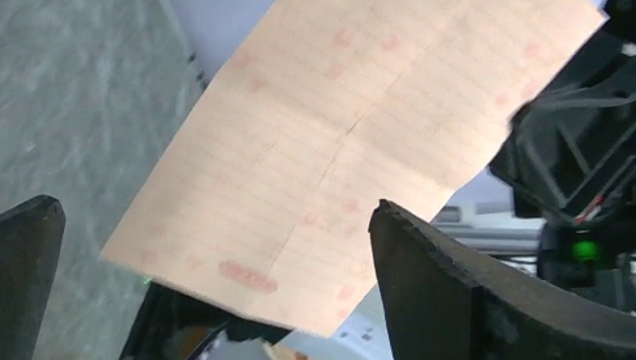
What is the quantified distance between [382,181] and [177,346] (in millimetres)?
409

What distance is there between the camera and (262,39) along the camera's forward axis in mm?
218

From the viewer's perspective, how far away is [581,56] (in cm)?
33.8

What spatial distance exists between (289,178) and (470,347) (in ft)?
0.551

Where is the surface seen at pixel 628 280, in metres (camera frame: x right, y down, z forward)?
(0.216, 0.070, 0.436)

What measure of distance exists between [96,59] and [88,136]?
0.071 meters

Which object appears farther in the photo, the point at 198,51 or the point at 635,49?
the point at 198,51

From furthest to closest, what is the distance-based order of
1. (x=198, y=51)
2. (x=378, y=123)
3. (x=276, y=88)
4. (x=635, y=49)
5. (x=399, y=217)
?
1. (x=198, y=51)
2. (x=635, y=49)
3. (x=378, y=123)
4. (x=276, y=88)
5. (x=399, y=217)

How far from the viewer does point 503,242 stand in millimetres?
877

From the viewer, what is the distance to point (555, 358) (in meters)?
0.069

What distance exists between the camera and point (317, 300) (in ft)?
0.961

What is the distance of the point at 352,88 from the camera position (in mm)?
239

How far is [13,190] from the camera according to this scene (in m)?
0.387

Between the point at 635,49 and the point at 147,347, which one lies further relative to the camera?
the point at 147,347

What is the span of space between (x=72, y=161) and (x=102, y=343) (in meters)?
0.167

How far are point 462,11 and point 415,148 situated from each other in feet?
0.208

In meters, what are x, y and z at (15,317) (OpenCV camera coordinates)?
(-0.064, 0.029, 0.114)

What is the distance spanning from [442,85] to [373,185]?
0.178 ft

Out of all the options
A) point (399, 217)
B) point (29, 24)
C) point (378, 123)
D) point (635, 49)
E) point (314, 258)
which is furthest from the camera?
point (29, 24)

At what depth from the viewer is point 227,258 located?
0.263 metres

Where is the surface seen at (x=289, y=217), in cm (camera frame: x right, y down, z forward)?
(-1.4, 1.7, 26.4)

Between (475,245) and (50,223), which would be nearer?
(50,223)

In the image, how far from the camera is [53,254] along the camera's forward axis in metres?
0.138
